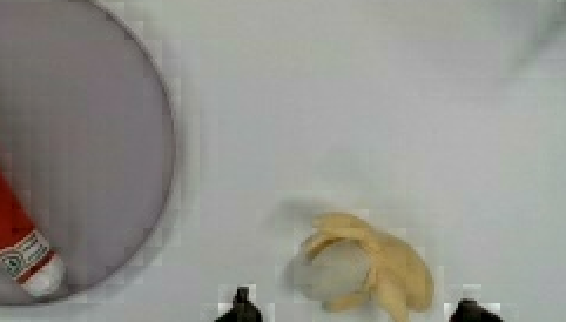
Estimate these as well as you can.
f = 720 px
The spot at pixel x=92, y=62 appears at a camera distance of 21 in.
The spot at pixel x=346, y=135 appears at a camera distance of 22 in.
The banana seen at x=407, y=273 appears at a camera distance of 21 in.
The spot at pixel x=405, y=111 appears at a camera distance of 22 in.
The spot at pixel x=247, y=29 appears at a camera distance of 22 in.
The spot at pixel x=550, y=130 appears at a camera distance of 22 in.
